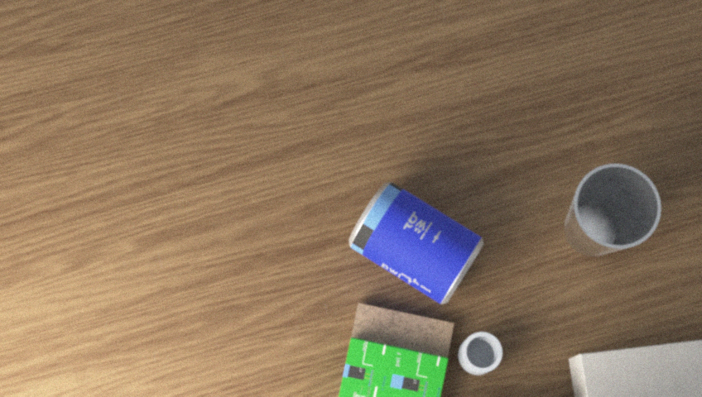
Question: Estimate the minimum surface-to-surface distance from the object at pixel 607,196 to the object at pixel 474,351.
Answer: 11.9 centimeters

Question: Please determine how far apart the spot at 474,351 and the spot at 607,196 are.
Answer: 19.7 centimeters

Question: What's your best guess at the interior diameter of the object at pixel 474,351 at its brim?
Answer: 3.0 centimeters

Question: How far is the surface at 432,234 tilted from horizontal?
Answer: 13 deg

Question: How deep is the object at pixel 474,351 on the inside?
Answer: 2.8 centimeters

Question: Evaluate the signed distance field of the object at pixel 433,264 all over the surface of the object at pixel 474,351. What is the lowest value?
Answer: 3.7 centimeters

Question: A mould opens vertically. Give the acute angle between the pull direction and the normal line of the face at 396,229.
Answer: 10 deg

